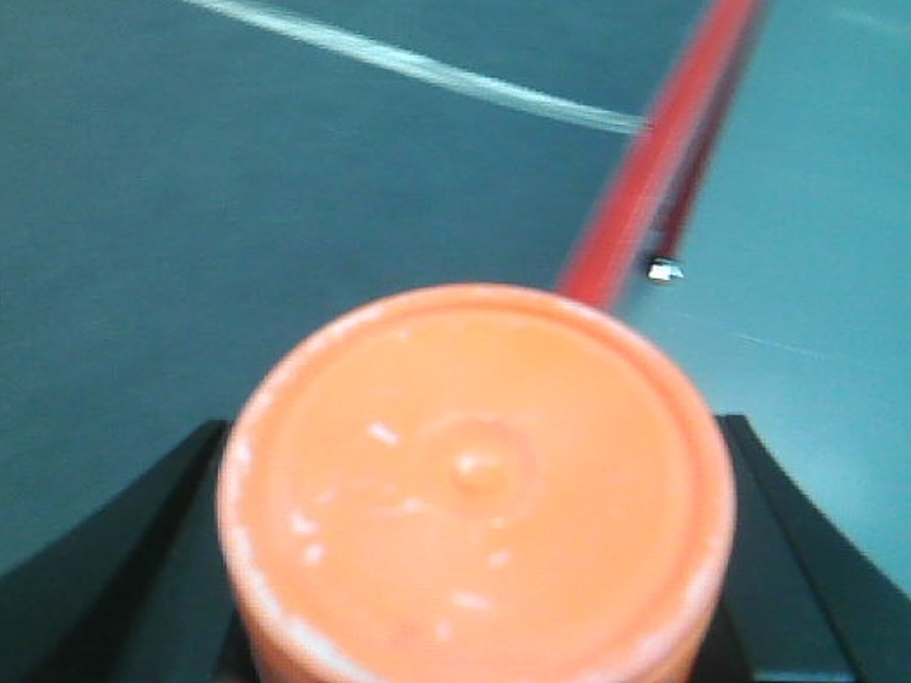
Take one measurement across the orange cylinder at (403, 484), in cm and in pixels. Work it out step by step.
Actual size ≈ 5.1 cm
Edge pixels: (220, 484), (732, 484)
Size in pixels = 732 − 220 = 512 px
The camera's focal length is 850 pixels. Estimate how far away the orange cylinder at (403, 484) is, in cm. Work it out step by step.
Distance from the camera = focal length × actual size / size in pixels = 850 × 5.1 / 512 = 8.5 cm
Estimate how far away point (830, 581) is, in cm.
8.4
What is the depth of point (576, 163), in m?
0.68
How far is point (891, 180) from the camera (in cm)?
179.4
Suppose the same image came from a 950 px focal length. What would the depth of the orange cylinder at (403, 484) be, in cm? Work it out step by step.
Distance from the camera = focal length × actual size / size in pixels = 950 × 5.1 / 512 = 9.5 cm
